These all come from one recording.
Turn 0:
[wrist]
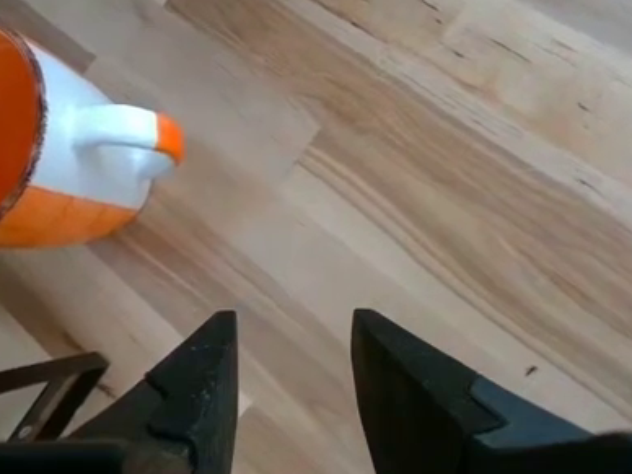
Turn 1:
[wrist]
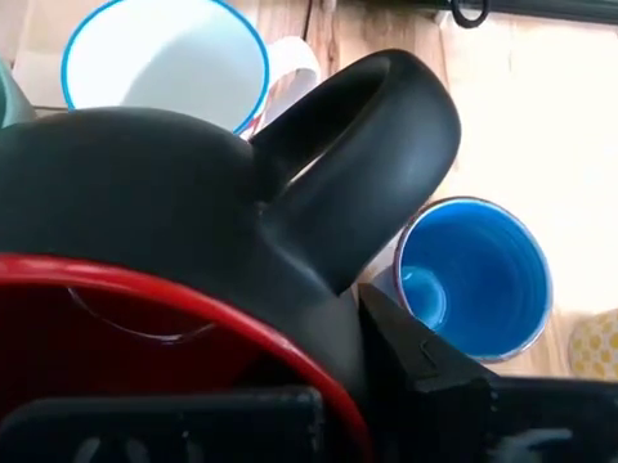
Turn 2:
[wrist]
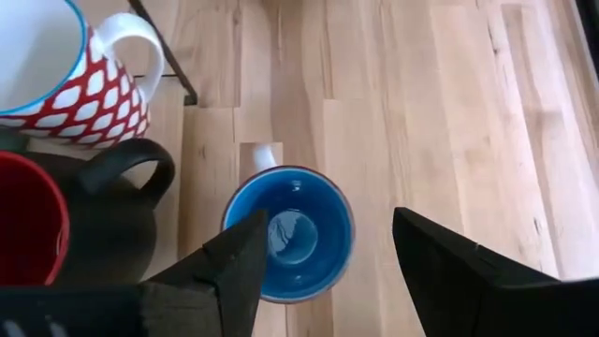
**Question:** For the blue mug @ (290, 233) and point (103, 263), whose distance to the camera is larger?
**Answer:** The blue mug @ (290, 233).

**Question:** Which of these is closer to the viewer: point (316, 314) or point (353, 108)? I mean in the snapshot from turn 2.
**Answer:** Point (316, 314).

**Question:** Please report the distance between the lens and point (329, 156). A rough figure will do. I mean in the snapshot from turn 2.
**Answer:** 12 inches.

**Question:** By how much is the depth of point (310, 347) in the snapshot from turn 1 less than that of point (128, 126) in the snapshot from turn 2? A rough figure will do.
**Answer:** 7 inches.

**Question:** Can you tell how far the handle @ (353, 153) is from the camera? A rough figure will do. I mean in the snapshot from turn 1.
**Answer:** 3 inches.

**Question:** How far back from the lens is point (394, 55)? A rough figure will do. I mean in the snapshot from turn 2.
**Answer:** 14 inches.

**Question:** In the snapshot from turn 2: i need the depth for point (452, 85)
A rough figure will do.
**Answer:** 13 inches.

